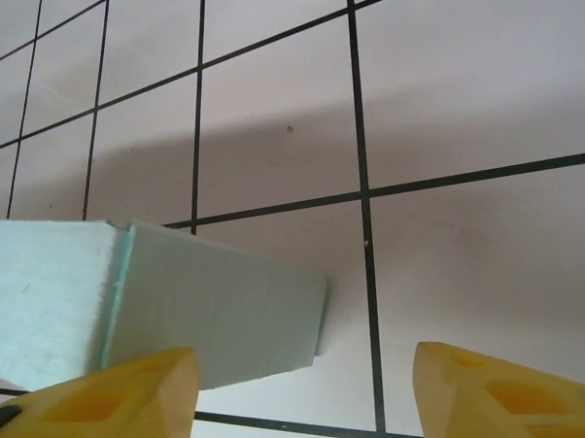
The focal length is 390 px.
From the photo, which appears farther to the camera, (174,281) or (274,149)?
(274,149)

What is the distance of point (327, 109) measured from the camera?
191 mm

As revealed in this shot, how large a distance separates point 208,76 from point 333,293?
0.508 ft

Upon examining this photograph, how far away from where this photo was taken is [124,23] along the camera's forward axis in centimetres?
29.2

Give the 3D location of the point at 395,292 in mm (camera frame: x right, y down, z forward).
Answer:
(42, 31, 158)

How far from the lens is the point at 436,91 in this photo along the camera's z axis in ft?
0.55

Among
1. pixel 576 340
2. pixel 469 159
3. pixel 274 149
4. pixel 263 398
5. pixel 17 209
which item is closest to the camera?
pixel 576 340

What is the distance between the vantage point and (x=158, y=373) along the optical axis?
7.6 centimetres

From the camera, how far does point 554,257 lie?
0.14 m

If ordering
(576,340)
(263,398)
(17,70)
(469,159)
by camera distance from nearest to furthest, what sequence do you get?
(576,340), (469,159), (263,398), (17,70)

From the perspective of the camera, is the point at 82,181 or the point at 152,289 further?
the point at 82,181

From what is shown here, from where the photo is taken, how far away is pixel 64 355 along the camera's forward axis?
0.08 meters

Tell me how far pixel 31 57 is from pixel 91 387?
1.275 ft

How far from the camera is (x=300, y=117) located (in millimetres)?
198

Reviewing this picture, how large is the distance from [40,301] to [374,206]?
12.8 centimetres

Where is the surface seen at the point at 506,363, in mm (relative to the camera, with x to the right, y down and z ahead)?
(43, 29, 76)

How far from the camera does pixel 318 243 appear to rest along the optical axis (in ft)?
0.59

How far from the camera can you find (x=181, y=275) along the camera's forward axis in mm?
93

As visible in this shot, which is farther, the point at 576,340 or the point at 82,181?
the point at 82,181

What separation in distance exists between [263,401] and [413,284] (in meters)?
0.09

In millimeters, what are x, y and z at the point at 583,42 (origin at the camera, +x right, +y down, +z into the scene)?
(111, -67, 145)

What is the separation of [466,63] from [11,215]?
0.34m
